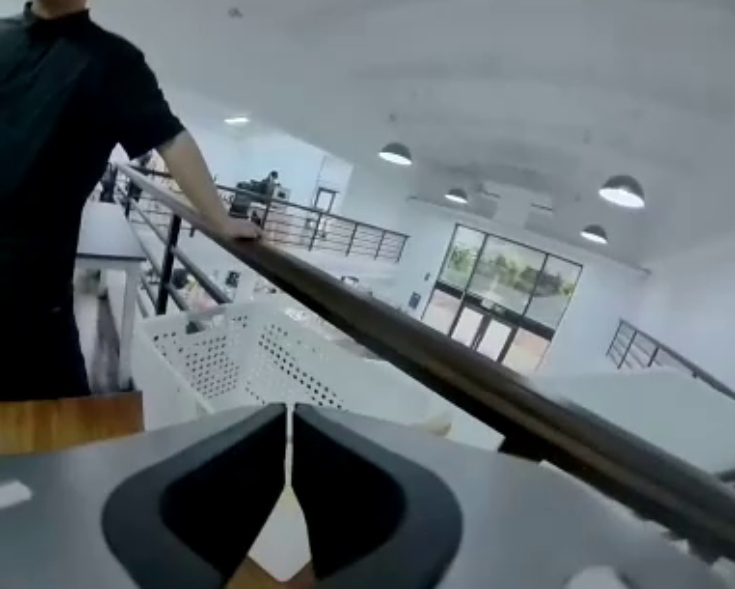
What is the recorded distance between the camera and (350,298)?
533 millimetres

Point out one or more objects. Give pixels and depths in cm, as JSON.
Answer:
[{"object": "basket", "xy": [249, 352], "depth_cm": 53.2}]

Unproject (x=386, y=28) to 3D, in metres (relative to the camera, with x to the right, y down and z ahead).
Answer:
(0.411, -3.235, 2.837)

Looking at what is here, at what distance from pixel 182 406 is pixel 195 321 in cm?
16.5

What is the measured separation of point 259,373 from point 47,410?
41.3cm

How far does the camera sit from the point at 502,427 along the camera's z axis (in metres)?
0.387

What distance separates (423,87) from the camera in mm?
3943

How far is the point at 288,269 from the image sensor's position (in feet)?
2.046

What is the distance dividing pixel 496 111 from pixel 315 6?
2.956 meters

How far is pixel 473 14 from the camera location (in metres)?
2.301

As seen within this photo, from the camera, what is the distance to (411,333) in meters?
0.464

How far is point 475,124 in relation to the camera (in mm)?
4504

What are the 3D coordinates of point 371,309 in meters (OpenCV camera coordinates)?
(0.007, 0.026, 0.506)

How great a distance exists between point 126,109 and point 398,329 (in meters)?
0.740

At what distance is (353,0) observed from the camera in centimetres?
244.1

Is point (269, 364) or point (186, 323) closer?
point (186, 323)

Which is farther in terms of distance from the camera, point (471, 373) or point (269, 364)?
point (269, 364)
